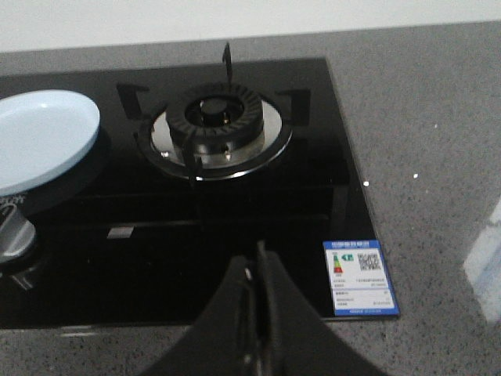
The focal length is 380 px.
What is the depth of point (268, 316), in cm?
8.1
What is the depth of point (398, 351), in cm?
27.2
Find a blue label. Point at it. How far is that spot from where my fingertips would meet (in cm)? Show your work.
Where the fingertips would meet: pixel (257, 284), depth ~ 11.7 cm
Blue label: pixel (360, 276), depth ~ 30.7 cm
Ahead = object depth - fingertip depth = 30.7 - 11.7 = 19.0 cm
Right of the fingertips ~ 8.6 cm
Down from the fingertips ~ 4.6 cm
Distance = sqrt(ahead**2 + right**2 + down**2) = sqrt(19.0**2 + 8.6**2 + 4.6**2) = 21.4 cm
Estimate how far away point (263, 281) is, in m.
0.094
